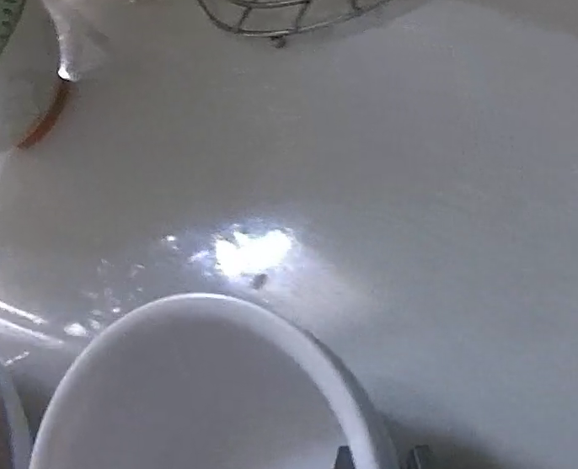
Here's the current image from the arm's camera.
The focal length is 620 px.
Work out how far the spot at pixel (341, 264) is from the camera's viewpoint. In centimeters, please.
21.0 centimeters
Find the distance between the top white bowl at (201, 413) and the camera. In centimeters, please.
16.9 centimeters
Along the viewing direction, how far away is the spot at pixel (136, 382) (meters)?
0.163 meters
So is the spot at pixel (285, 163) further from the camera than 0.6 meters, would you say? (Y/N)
N
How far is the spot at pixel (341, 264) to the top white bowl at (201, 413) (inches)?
2.8 inches
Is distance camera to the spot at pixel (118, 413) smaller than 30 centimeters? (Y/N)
Y
